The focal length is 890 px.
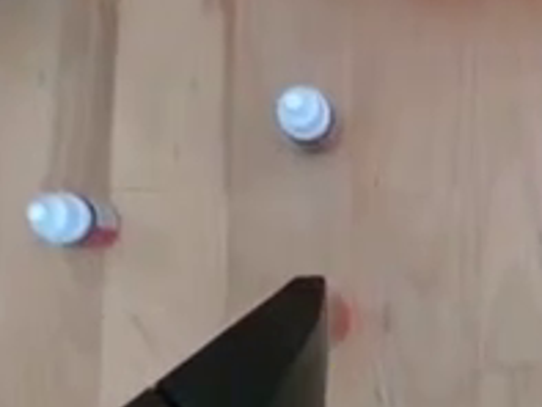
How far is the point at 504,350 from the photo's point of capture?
31.5cm

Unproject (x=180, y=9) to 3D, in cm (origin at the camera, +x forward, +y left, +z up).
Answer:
(35.5, 3.5, 7.7)

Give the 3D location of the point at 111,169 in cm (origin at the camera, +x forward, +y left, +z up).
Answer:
(35.4, 6.1, 1.4)

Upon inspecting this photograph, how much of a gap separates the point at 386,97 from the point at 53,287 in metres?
0.15

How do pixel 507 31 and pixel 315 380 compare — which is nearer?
pixel 315 380

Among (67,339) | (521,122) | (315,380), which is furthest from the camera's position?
(67,339)

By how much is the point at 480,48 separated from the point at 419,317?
4.06 inches

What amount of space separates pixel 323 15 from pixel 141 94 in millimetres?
77

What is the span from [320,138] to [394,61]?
4.7 centimetres

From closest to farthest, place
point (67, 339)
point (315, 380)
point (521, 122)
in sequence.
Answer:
point (315, 380)
point (521, 122)
point (67, 339)

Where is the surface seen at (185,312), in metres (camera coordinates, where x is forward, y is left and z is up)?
(0.341, 0.031, -0.040)

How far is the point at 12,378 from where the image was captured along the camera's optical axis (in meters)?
0.35

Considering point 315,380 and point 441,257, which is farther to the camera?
point 441,257

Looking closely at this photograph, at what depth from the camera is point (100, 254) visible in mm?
350

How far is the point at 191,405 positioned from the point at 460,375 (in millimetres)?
259

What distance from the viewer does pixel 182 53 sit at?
35.3cm

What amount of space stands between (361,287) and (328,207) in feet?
0.10

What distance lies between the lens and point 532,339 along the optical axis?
1.027ft

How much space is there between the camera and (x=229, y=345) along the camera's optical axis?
0.09m

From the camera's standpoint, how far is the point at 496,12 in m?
0.33

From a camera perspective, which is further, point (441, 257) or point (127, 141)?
point (127, 141)

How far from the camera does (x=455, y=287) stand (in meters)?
0.32

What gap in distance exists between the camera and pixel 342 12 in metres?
0.34
